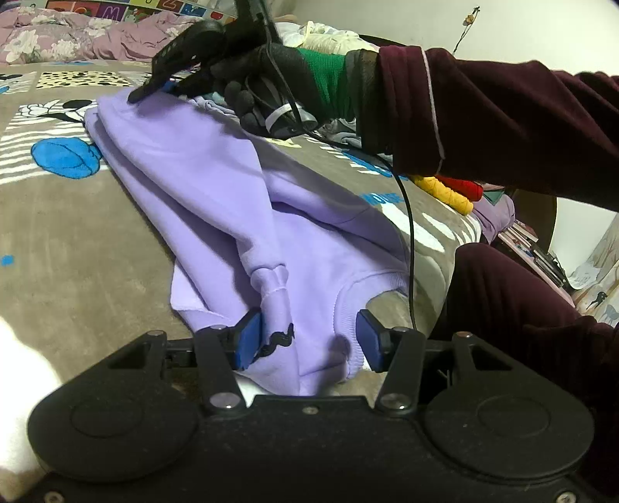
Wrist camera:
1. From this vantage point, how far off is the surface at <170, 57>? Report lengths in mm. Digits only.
217
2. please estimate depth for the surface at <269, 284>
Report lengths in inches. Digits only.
5.9
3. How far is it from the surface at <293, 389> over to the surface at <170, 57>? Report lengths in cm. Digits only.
30.6
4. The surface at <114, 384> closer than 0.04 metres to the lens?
No
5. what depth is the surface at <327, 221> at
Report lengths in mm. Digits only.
292
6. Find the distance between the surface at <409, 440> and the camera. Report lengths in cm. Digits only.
4.5
